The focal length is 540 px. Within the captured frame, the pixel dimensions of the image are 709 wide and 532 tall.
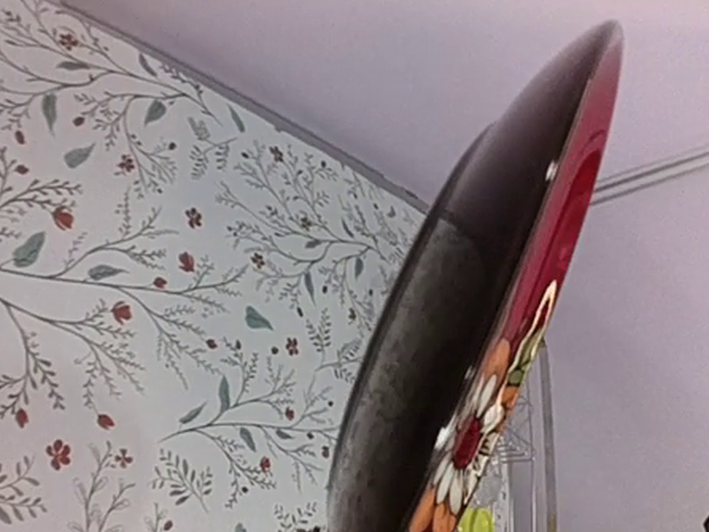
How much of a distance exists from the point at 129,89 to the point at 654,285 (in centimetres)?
78.9

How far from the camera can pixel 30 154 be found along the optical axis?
12.01 inches

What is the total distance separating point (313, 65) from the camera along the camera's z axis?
1.665 feet

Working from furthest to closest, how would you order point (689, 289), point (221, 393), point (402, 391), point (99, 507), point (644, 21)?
point (689, 289), point (644, 21), point (221, 393), point (99, 507), point (402, 391)

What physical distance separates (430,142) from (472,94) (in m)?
0.107

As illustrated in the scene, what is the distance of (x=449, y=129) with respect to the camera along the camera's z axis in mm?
646

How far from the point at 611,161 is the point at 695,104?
0.176 m

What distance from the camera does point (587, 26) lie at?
48.0cm

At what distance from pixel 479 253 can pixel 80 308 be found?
1.023 feet

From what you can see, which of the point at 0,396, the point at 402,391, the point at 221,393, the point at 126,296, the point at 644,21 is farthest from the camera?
the point at 644,21

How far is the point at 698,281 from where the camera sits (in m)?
0.744

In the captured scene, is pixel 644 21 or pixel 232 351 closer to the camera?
pixel 232 351

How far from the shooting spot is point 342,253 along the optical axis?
1.897 feet

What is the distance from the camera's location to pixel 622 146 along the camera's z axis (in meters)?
0.734

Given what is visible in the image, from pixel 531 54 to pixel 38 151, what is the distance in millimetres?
469

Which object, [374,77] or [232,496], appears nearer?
[232,496]

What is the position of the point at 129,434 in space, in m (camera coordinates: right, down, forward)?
(-0.143, 0.107, 0.313)

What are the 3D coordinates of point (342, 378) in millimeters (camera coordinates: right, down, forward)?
(-11, 109, 516)

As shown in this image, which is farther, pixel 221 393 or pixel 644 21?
pixel 644 21

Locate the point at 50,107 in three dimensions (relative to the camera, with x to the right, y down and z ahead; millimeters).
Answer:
(-210, -112, 324)

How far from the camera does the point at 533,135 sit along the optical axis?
0.064m

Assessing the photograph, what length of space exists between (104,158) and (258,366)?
0.202 meters

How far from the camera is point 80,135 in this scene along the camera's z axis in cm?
34.1
